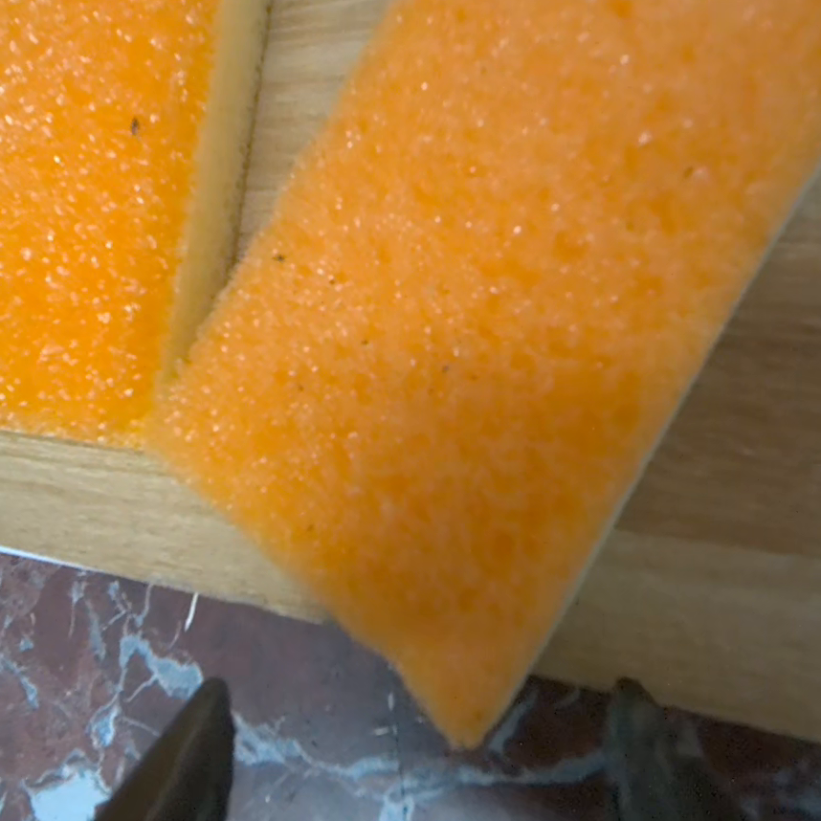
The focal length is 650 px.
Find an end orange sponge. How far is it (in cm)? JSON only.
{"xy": [648, 18], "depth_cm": 9.7}
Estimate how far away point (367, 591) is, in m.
0.098
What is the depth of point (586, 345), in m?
0.093
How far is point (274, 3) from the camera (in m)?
0.144
